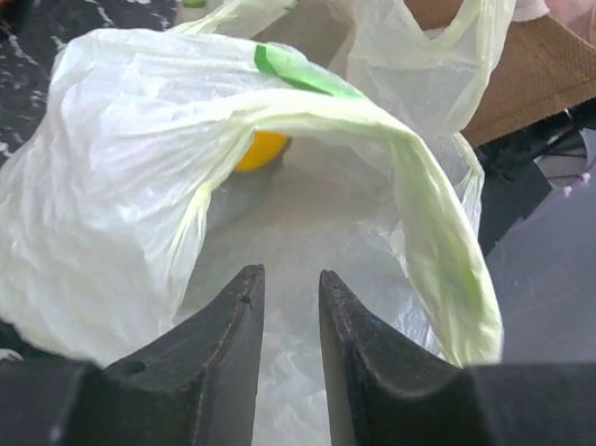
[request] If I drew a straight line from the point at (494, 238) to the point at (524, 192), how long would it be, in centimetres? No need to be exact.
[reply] 8 cm
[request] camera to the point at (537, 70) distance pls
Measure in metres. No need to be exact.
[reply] 0.34 m
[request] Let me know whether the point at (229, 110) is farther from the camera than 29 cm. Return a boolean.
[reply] false
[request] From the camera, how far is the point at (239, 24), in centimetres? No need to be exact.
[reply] 21 cm
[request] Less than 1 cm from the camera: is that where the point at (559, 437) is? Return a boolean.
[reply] false
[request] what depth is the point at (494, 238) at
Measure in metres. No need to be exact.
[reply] 0.56 m
